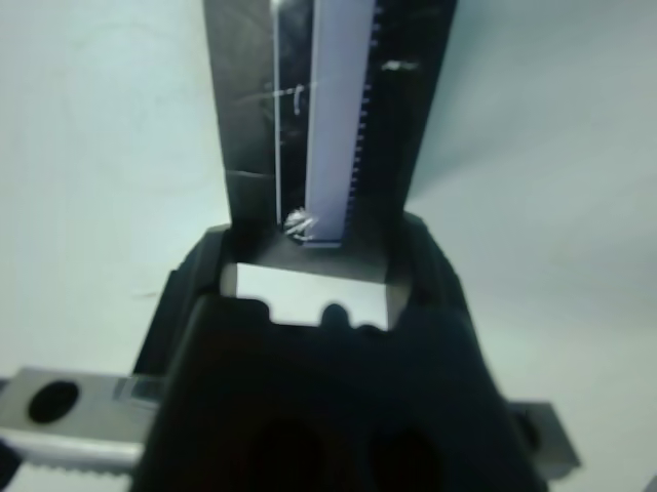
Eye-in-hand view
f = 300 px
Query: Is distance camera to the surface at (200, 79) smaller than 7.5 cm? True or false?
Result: false
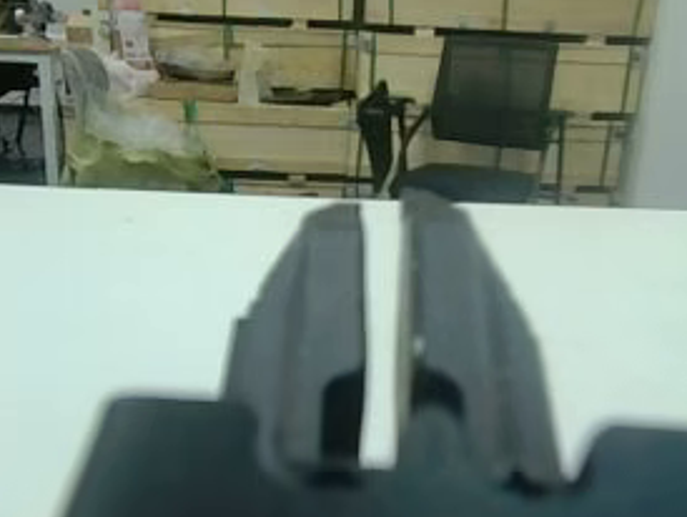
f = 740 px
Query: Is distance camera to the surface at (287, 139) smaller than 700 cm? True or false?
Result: true
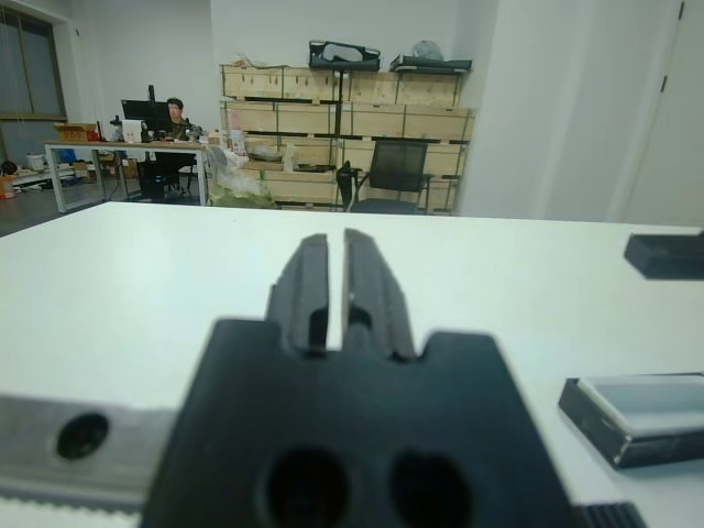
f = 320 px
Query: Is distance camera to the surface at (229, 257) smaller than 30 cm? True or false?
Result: false
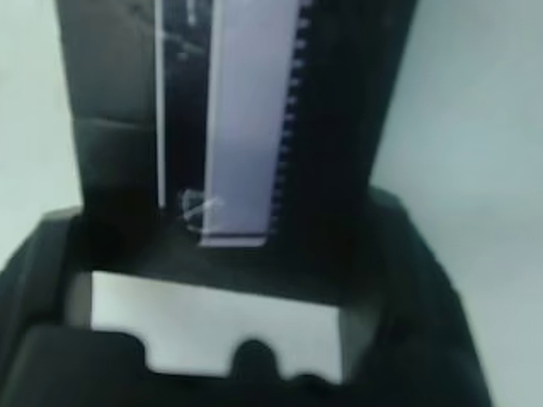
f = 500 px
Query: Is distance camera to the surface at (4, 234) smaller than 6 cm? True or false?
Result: false
